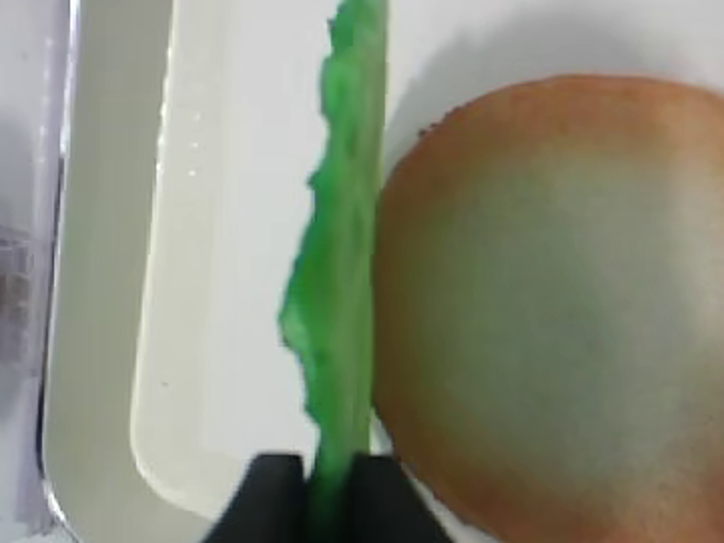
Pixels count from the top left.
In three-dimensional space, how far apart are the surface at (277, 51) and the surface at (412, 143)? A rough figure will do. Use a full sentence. The surface at (412, 143) lies at a distance from the surface at (277, 51) of about 42 millimeters.
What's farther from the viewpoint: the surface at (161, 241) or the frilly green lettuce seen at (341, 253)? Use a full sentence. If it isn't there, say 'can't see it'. Depth comparison of the surface at (161, 241) and the frilly green lettuce seen at (341, 253): the farther is the surface at (161, 241).
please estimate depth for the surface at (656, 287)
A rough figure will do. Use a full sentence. The photo places the surface at (656, 287) at a depth of 178 millimeters.
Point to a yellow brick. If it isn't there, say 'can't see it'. can't see it
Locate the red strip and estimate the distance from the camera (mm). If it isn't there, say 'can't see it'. can't see it
